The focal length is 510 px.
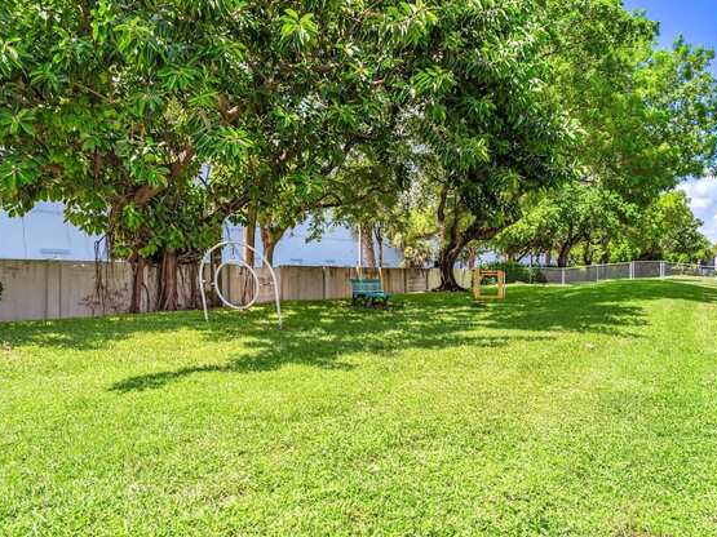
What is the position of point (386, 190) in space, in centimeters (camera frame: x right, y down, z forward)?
(84, -228, 1483)

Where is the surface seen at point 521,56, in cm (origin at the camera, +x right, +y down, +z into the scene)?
(263, -343, 816)

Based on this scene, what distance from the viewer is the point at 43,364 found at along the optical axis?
5.57m

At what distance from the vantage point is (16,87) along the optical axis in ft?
22.7

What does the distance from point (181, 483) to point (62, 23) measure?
7.46m

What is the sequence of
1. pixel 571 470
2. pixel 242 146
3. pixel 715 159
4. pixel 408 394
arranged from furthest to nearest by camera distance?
pixel 715 159
pixel 242 146
pixel 408 394
pixel 571 470

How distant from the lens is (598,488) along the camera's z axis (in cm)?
263

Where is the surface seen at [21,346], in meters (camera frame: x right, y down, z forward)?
(-4.26, 0.99, 6.54)

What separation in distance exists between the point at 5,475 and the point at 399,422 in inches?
91.5

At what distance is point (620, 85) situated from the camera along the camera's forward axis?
15.3 meters

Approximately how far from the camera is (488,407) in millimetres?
3970

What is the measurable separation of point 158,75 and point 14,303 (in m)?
7.39

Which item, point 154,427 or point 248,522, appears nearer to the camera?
point 248,522

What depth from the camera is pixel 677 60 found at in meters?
17.7

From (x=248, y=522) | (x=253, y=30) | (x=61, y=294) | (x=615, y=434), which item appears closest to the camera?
(x=248, y=522)

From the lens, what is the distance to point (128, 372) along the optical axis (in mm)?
5223

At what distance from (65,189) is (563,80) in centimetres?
1359

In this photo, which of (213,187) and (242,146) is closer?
(242,146)

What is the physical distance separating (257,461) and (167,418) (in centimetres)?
108

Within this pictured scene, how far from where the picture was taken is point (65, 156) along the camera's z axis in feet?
25.6

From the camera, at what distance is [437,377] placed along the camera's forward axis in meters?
4.94

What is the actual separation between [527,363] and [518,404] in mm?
1671

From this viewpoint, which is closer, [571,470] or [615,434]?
[571,470]
